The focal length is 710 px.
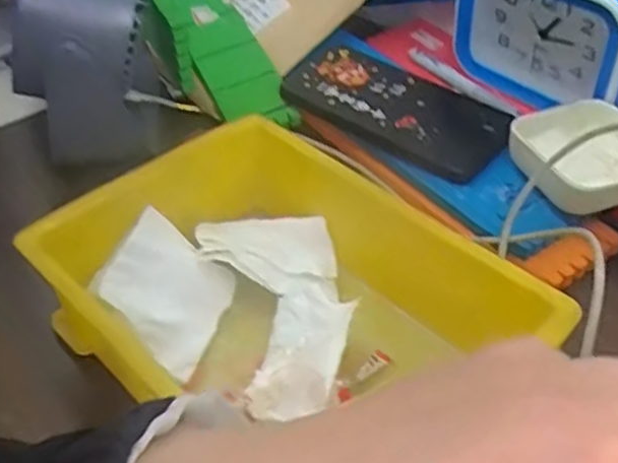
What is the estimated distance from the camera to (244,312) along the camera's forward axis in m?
0.435

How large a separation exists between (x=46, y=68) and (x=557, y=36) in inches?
14.36

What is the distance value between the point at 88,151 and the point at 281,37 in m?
0.193

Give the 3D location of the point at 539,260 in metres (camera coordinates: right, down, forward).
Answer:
(0.145, 0.018, 0.455)

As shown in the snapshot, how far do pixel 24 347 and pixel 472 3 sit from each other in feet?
1.395

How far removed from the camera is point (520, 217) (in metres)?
0.473

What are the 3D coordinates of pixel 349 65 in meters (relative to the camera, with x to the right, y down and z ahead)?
(0.033, -0.135, 0.579)

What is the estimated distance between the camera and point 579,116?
50.2 cm

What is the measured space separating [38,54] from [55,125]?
0.205 ft

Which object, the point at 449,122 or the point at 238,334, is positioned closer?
the point at 238,334

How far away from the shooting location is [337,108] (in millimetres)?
549

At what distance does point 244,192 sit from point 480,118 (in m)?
0.190

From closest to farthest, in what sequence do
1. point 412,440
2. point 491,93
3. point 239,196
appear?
1. point 412,440
2. point 239,196
3. point 491,93

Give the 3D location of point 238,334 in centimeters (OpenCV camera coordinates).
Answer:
(-4.3, 6.2, 42.4)

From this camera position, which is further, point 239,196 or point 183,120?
point 183,120

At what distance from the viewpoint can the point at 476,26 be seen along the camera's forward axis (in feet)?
1.889

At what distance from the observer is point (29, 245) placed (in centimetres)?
38.5

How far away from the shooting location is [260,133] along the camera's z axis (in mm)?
463

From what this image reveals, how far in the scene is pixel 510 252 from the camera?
45.1 cm

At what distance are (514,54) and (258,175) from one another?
24.0 cm

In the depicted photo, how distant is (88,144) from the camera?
0.538m

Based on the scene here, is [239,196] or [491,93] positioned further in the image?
[491,93]

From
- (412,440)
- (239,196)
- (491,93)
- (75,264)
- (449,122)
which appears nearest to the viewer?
(412,440)
